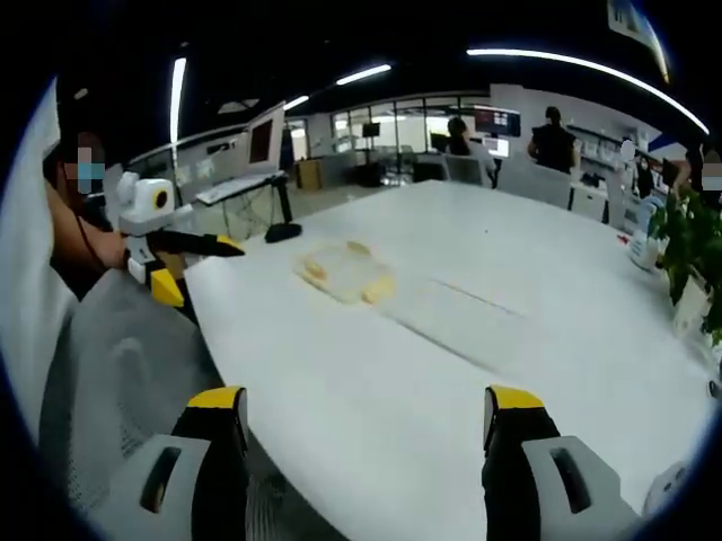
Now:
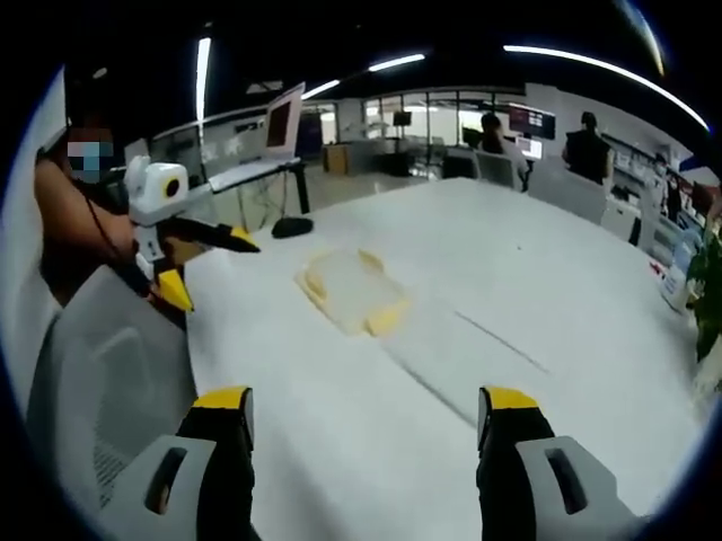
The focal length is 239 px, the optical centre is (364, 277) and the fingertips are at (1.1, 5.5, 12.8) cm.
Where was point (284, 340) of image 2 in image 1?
[293, 316]
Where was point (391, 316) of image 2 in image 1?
[383, 288]
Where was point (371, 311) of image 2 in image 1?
[366, 286]
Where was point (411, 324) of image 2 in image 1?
[401, 292]
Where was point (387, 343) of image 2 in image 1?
[383, 307]
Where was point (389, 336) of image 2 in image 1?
[384, 302]
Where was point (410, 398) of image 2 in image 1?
[409, 345]
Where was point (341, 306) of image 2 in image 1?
[339, 284]
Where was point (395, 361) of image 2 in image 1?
[391, 319]
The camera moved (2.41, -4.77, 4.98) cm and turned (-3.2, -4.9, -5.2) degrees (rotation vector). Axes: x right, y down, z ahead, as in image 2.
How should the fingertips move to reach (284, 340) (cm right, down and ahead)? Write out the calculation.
Same point in image 1: (293, 316)
Lens distortion: small
With the camera's turn undone = (293, 316) rotated by (3.2, 4.9, 5.2) degrees = (313, 296)
Disparity in y = 296 - 340 = -44 px
Pixels from centre = 296 - 277 = 19 px
Depth = (focal length · move down - pixels from centre · move ahead) / disparity = (239 · (-4.77) - 19 · 4.98) / (-44) = (-1140.03 - 94.62) / (-44) = -1234.65 / (-44) = 28.1 cm
Right of the camera ≈ -9.9 cm
Down from the camera ≈ 8.0 cm
Offset = (right, down, depth) - fingertips = (-9.9, 8.0, 28.1) - (1.1, 5.5, 12.8) = (-11.0, 2.5, 15.3) cm
Would closing now pinch that exact spot? no
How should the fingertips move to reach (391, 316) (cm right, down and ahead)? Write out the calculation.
Same point in image 1: (383, 288)
Lens distortion: small
With the camera's turn undone = (383, 288) rotated by (3.2, 4.9, 5.2) degrees = (403, 277)
Disparity in y = 277 - 316 = -39 px
Pixels from centre = 277 - 277 = 0 px
Depth = (focal length · move down - pixels from centre · move ahead) / disparity = (239 · (-4.77) - 0 · 4.98) / (-39) = (-1140.03 - 0) / (-39) = -1140.03 / (-39) = 29.2 cm
Right of the camera = (x - centre x) · depth / focal length = (391 - 364) · 29.2 / 239 = 3.3 cm
Down from the camera = (y - centre y) · depth / focal length = (316 - 277) · 29.2 / 239 = 4.8 cm
Offset = (right, down, depth) - fingertips = (3.3, 4.8, 29.2) - (1.1, 5.5, 12.8) = (2.2, -0.7, 16.4) cm
Would closing now pinch that exact spot? no
